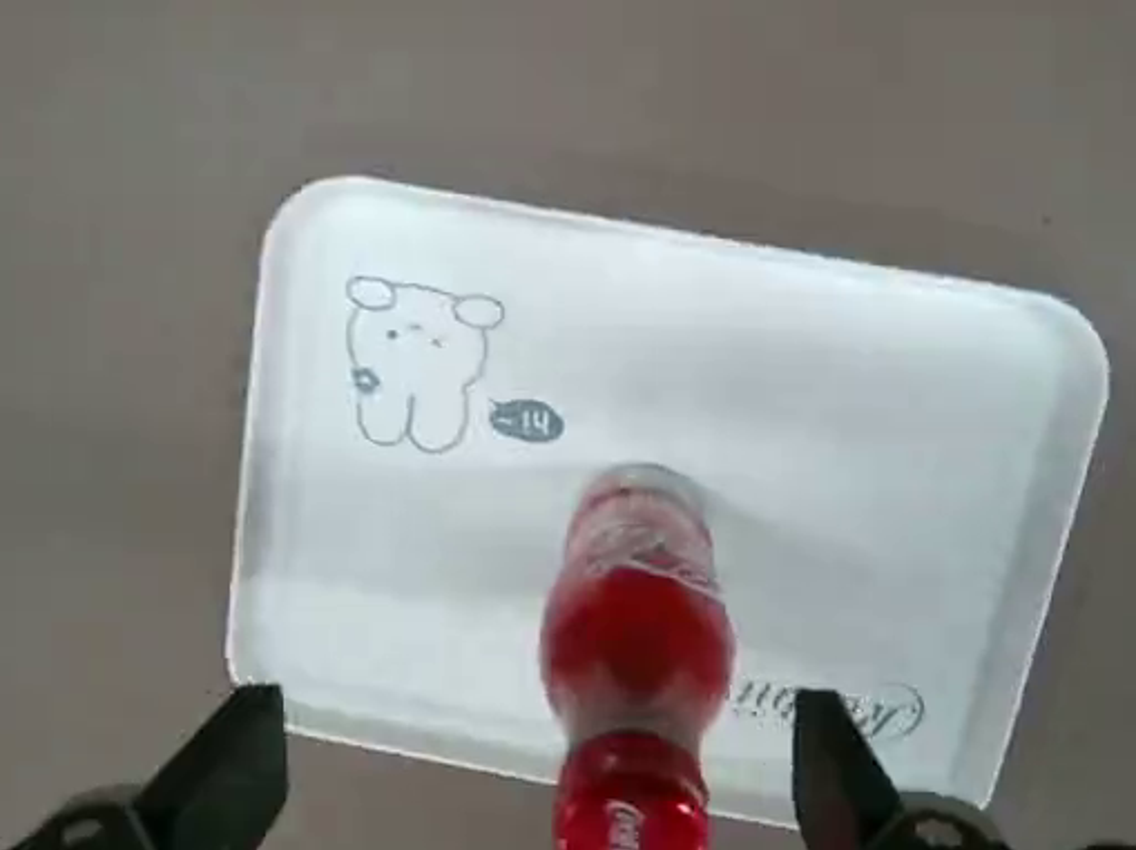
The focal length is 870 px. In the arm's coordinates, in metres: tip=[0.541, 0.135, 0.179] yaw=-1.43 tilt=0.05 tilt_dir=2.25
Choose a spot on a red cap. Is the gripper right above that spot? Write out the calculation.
Red cap: at (632, 844)
Where the gripper would land: (577, 568)
Offset right in the image ≈ 0.016 m
Offset up in the image ≈ -0.023 m
Image right, in the arm's axes = (cos(yaw), sin(yaw)) = (cos(-1.43), sin(-1.43)) = (0.140, -0.990)
Image up, in the arm's axes = (-sin(yaw), cos(yaw)) = (0.990, 0.140)
Move = offset right * image right + offset up * image up = 0.016 * (0.140, -0.990) + (-0.023) * (0.990, 0.140) = (-0.021, -0.019) m
New position = tip + move = (0.541, 0.135) + (-0.021, -0.019) = (0.520, 0.116) m
Length of the move = sqrt((-0.021)^2 + (-0.019)^2) = 0.028 m
Lined up (within 0.02 m)? 0.028 >= 0.02, so no
